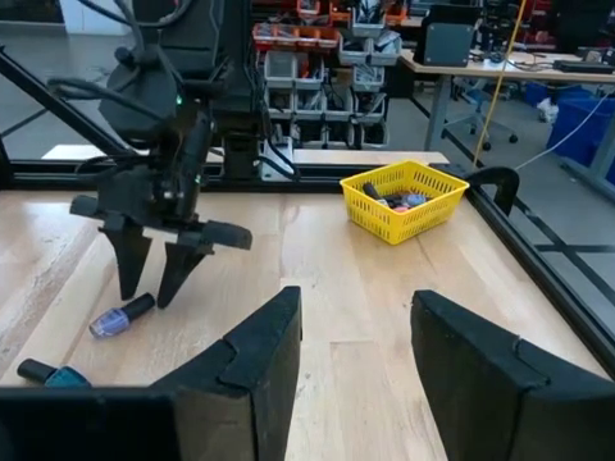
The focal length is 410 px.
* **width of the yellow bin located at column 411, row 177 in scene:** 17.2 cm
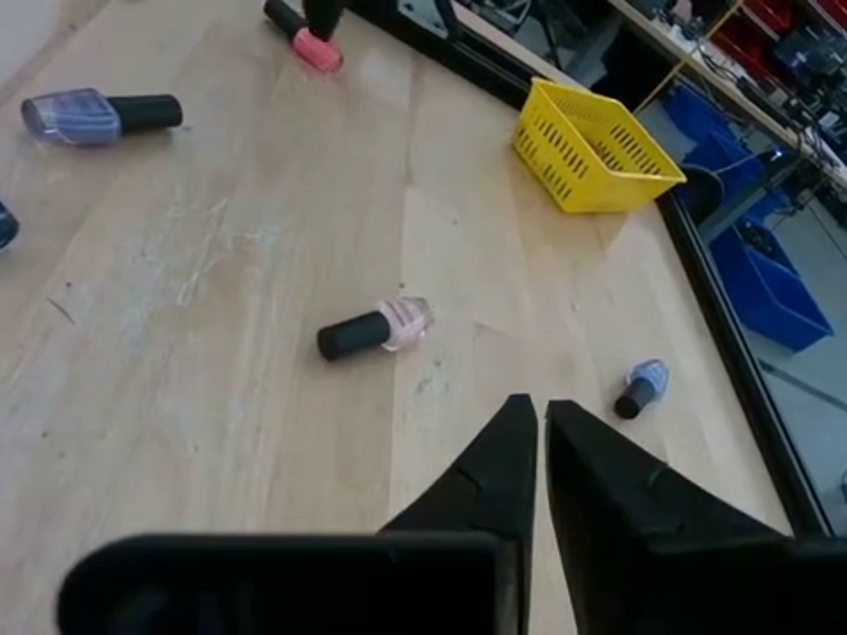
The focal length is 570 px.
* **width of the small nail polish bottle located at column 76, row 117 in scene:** 2.2 cm
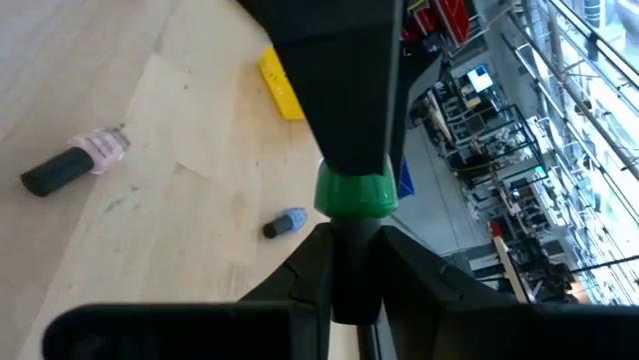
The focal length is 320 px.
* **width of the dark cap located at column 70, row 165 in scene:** 1.5 cm
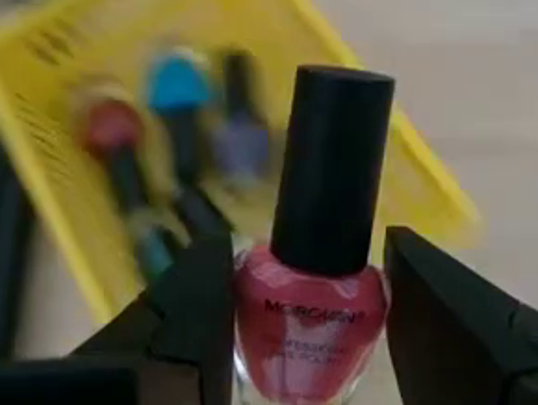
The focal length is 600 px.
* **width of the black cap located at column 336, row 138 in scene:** 1.4 cm
